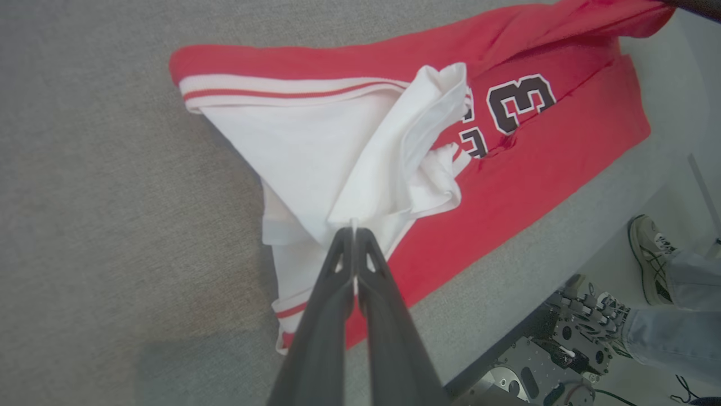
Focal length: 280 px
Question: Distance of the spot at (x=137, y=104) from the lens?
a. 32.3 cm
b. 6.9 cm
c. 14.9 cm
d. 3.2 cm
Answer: c. 14.9 cm

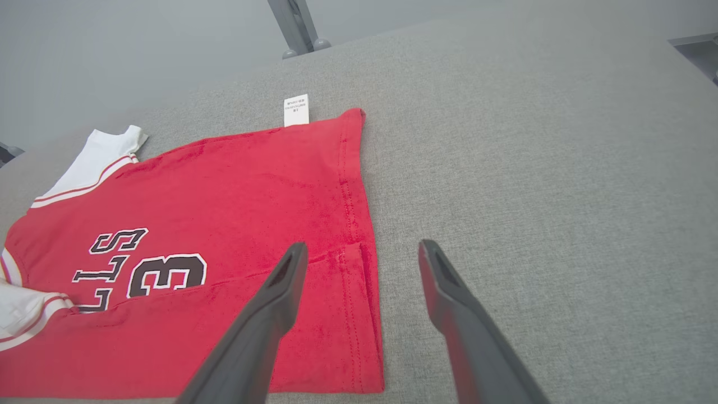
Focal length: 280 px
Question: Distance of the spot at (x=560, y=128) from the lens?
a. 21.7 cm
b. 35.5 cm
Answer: a. 21.7 cm

